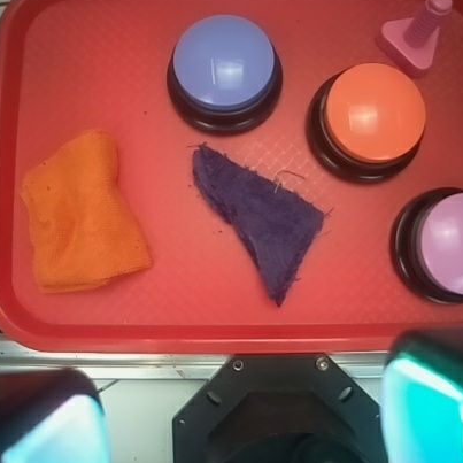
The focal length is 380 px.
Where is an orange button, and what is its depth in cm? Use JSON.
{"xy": [376, 110], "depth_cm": 25.8}
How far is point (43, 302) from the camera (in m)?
0.276
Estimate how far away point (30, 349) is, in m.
0.277
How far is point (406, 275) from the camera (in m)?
0.275
